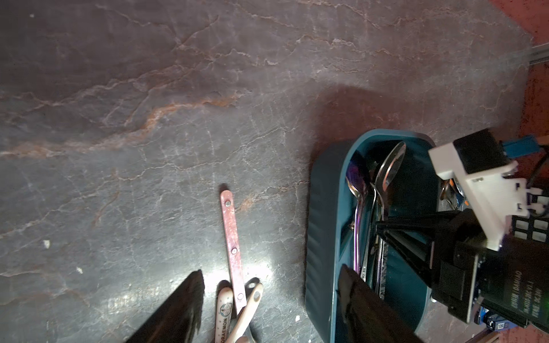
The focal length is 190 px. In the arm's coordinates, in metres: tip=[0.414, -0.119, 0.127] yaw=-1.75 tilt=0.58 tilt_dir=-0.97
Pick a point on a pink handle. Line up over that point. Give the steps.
Pink handle: pixel (233, 237)
Spot straight below the gripper: (228, 217)
Offset right in the image ≈ 0.004 m
Offset up in the image ≈ -0.019 m
Image right, in the arm's axes = (cos(yaw), sin(yaw)) = (cos(-1.75), sin(-1.75)) = (-0.178, -0.984)
Image up, in the arm's axes = (-sin(yaw), cos(yaw)) = (0.984, -0.178)
Move = offset right × image right + offset up × image up = 0.004 × (-0.178, -0.984) + (-0.019) × (0.984, -0.178) = (-0.019, -0.001) m
New position = tip + move = (0.414, -0.119) + (-0.019, -0.001) = (0.395, -0.120) m
Distance to move = √((-0.019)² + (-0.001)²) = 0.019 m
Lined up before the move (within 0.02 m)? 0.019 < 0.02, so yes
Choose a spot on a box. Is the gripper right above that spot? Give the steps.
Box: pixel (323, 223)
Spot straight below the gripper: (228, 217)
Offset right in the image ≈ 0.089 m
Offset up in the image ≈ -0.007 m
Image right, in the arm's axes = (cos(yaw), sin(yaw)) = (cos(-1.75), sin(-1.75)) = (-0.178, -0.984)
Image up, in the arm's axes = (-sin(yaw), cos(yaw)) = (0.984, -0.178)
Move = offset right × image right + offset up × image up = 0.089 × (-0.178, -0.984) + (-0.007) × (0.984, -0.178) = (-0.023, -0.086) m
New position = tip + move = (0.414, -0.119) + (-0.023, -0.086) = (0.391, -0.205) m
Distance to move = √((-0.023)² + (-0.086)²) = 0.089 m
Lined up (within 0.02 m)? 0.089 ≥ 0.02, so no
